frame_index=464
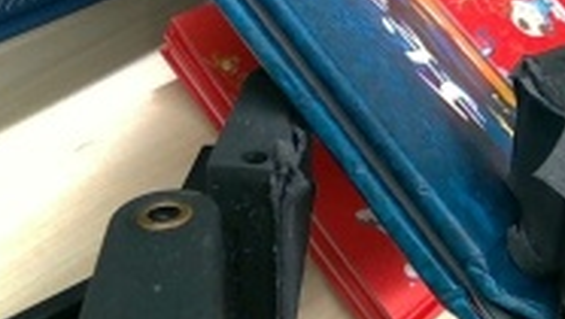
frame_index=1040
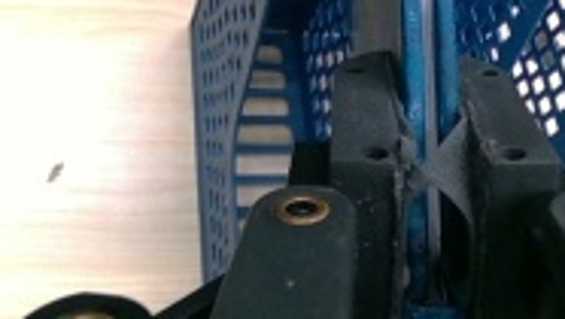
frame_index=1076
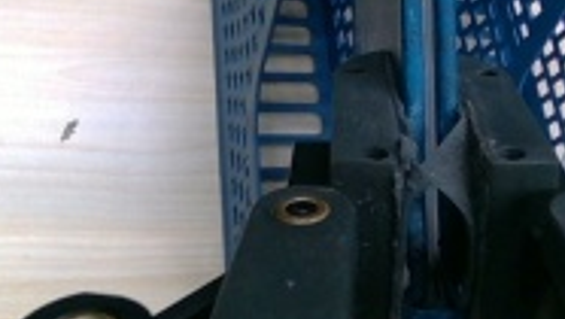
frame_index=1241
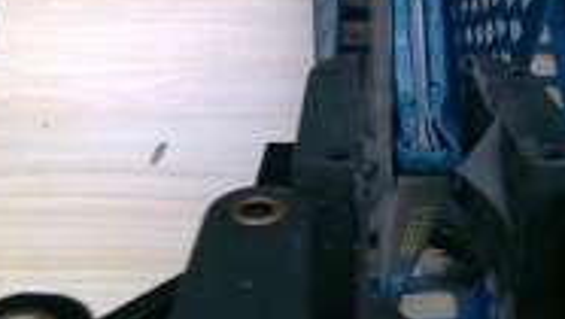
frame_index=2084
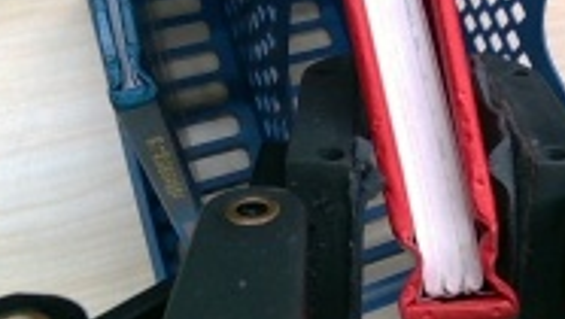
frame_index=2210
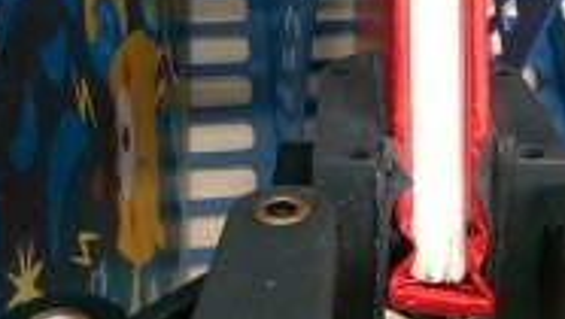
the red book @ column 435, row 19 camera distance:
8.8 centimeters.
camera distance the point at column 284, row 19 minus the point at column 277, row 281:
21.0 centimeters.
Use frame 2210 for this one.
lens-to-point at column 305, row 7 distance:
21.4 centimeters.
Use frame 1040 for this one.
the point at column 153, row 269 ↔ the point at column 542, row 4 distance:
29.3 centimeters.
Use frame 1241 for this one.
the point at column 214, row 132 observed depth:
39.6 centimeters.
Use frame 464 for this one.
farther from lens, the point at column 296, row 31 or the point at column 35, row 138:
The point at column 35, row 138.
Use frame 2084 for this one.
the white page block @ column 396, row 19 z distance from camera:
8.8 centimeters.
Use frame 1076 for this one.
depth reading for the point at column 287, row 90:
47.0 centimeters.
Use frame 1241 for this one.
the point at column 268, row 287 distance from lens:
6.4 centimeters.
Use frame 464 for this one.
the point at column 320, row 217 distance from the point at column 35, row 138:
13.2 centimeters.
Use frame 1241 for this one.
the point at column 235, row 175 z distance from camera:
38.8 centimeters.
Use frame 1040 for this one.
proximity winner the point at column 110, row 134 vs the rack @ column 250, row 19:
The rack @ column 250, row 19.
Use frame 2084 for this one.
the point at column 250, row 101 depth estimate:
44.0 centimeters.
